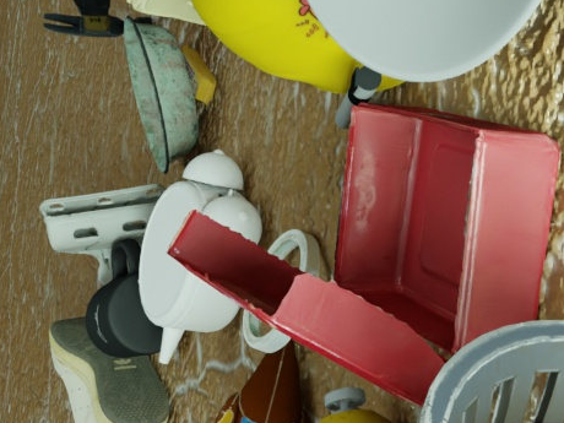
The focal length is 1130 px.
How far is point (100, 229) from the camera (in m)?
1.111
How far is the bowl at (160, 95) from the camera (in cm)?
109.8
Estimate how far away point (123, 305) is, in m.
1.061
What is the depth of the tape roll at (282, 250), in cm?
83.8
